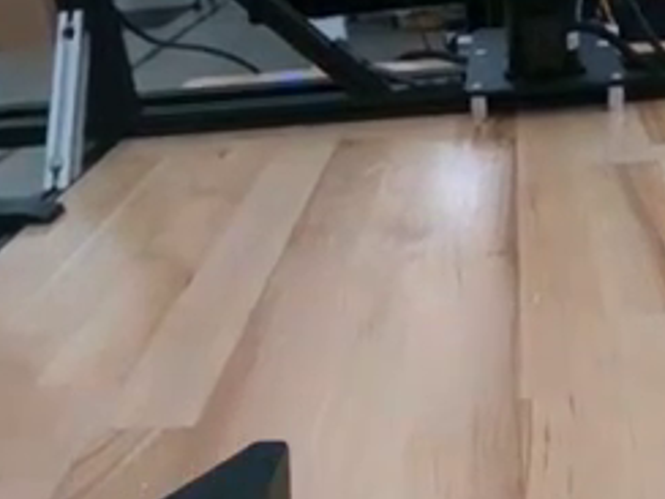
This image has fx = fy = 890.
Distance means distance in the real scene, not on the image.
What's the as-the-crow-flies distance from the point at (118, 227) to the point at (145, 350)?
0.174 m
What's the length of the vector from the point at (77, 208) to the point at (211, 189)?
0.094 m
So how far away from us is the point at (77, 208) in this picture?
0.643 m
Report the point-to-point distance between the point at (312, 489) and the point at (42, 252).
0.317 m
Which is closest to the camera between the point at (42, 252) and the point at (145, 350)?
the point at (145, 350)
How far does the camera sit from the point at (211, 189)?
0.641 m
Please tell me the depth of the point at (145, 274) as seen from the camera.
0.529 m
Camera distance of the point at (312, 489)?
0.332 m
